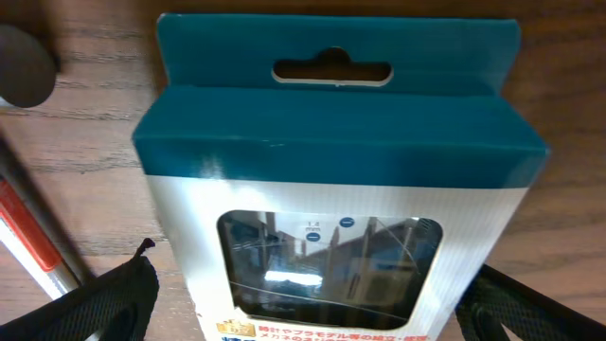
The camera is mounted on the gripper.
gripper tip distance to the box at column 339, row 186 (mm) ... 48
